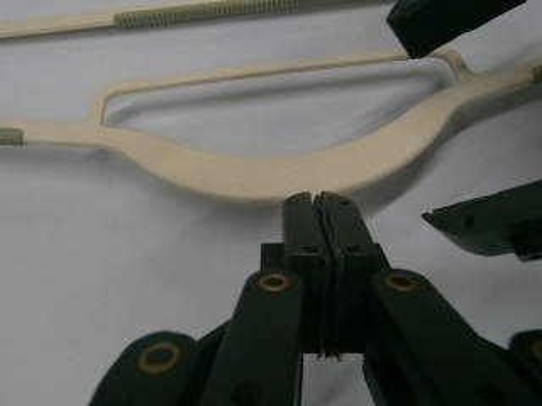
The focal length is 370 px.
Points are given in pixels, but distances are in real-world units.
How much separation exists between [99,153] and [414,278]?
0.446ft

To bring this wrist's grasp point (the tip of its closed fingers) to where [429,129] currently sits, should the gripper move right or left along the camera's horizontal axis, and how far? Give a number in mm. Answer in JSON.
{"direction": "right", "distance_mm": 51}

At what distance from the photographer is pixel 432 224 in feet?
0.262

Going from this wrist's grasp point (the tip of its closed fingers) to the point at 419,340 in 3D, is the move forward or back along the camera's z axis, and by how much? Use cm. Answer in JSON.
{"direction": "back", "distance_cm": 5.7}

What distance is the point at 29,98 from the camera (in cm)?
17.0

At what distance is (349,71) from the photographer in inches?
6.58

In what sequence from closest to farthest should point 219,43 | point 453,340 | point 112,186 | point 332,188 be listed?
point 453,340
point 332,188
point 112,186
point 219,43

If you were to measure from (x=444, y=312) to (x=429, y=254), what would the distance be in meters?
0.076

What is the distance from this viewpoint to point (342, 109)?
0.159 metres

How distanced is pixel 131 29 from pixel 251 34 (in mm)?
60

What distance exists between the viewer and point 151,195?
0.147m

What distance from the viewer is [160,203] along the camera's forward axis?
5.74 inches

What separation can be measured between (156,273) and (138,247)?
0.042 feet

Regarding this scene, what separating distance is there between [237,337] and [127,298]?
0.088 metres

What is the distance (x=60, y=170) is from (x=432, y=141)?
0.152 metres

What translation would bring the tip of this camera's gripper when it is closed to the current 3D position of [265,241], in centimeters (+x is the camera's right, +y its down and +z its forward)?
(-1.4, 0.7, 2.2)

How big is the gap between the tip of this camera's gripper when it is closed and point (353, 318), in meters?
0.041

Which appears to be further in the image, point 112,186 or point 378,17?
point 378,17

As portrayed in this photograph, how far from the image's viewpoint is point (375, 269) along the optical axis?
0.075 m

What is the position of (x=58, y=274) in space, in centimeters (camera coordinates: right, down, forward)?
(-7.9, 2.7, 13.7)

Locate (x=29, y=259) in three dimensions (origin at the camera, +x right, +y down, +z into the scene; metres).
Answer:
(-0.091, 0.021, 0.139)

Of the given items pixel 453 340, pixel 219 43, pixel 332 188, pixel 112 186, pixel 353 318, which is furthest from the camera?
pixel 219 43

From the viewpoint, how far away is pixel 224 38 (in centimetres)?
17.9

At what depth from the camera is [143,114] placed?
163 mm

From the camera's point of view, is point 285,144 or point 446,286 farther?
point 285,144

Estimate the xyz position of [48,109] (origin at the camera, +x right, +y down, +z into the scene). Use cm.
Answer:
(-10.1, -4.2, 16.7)
